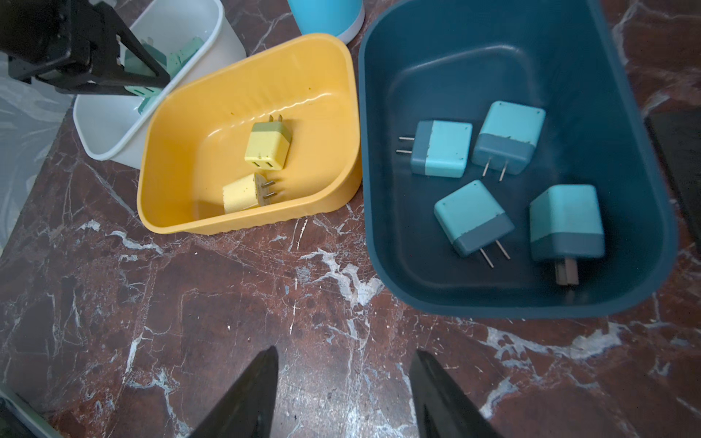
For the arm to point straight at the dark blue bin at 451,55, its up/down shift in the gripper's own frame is 12 cm up.
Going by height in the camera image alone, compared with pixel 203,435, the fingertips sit higher.
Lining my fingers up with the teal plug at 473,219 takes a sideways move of 10 cm to the right.
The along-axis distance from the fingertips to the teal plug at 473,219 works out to 11 cm.
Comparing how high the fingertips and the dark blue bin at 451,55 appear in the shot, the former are lower.
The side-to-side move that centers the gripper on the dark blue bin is 11 cm to the right.
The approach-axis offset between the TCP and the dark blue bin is 23 cm.
